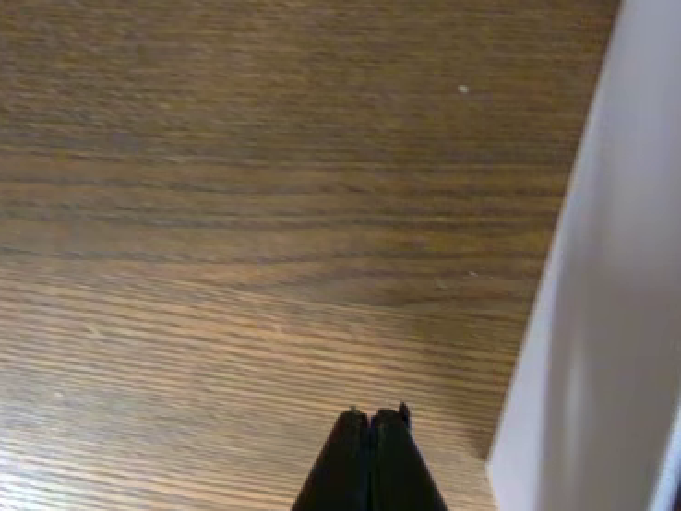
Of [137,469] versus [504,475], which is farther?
[137,469]

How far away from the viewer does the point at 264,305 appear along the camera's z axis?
167 millimetres

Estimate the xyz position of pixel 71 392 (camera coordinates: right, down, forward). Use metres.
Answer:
(-0.076, 0.039, 0.176)

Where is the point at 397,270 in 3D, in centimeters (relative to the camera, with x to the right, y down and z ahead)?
(1.6, 0.4, 16.2)

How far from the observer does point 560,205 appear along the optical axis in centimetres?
15.4

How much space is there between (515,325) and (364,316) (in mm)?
40

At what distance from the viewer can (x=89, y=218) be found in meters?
0.173

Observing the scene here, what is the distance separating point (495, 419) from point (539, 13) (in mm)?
109

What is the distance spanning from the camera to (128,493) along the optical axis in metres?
0.174

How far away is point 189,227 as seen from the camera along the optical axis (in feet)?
0.555

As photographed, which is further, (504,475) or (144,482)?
(144,482)

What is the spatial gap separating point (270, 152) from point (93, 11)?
66 millimetres

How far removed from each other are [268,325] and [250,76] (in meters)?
0.069

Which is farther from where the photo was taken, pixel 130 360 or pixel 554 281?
pixel 130 360

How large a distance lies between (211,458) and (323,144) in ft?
0.303

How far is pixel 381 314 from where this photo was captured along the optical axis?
163 millimetres

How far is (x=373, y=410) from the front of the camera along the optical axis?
6.46 inches

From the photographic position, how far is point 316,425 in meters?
0.167

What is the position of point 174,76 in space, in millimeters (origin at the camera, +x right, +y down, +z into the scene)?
(-46, -50, 168)

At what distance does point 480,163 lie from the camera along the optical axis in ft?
0.516

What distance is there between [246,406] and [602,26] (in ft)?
0.460
